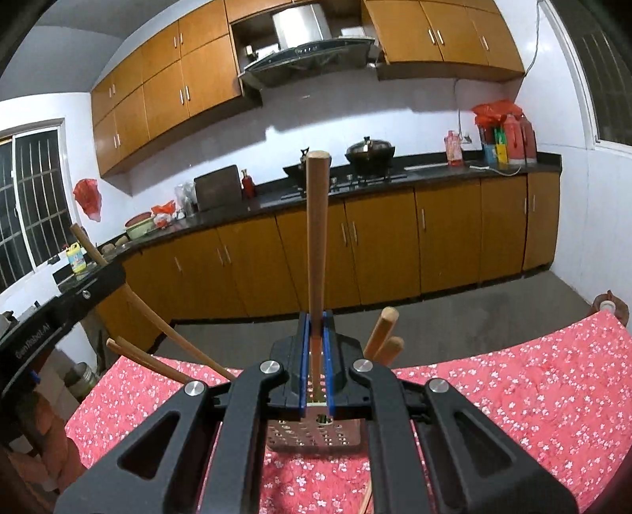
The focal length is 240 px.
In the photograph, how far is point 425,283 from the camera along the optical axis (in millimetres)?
1379

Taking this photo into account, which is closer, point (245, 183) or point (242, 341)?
point (242, 341)

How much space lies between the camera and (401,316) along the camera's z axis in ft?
4.496

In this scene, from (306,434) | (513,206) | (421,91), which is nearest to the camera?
(306,434)

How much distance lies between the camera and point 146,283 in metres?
1.554

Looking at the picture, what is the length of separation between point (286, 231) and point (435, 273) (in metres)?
0.907

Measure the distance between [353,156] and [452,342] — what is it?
1.179 meters

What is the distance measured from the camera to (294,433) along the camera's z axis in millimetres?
217

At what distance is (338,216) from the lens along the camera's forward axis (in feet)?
4.181

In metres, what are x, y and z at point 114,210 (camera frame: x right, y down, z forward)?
(-1.965, -0.458, 1.762)

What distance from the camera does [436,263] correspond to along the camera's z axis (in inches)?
51.77

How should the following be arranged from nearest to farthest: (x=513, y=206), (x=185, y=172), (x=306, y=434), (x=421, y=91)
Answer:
(x=306, y=434)
(x=513, y=206)
(x=421, y=91)
(x=185, y=172)

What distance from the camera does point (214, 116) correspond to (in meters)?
1.469

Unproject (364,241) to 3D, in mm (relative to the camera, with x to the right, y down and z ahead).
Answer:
(260, -84, 1313)

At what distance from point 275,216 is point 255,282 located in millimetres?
454

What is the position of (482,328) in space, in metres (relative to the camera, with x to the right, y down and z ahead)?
(0.901, 0.386, 1.061)

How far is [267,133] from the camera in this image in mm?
1651

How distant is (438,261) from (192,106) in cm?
186.3

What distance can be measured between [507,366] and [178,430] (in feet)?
1.400

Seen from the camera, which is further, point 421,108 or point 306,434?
point 421,108

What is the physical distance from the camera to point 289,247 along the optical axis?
137.4 centimetres

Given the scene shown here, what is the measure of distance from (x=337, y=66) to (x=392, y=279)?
4.850ft

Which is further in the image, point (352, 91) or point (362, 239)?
point (352, 91)
